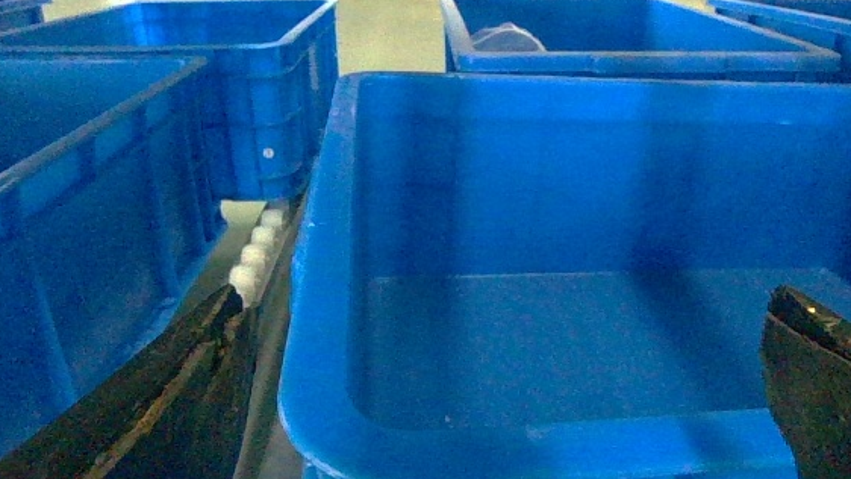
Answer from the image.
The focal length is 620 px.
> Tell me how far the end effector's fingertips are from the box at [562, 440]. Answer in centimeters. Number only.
5.8
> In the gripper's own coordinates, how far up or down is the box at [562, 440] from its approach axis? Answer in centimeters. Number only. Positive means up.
-5.4
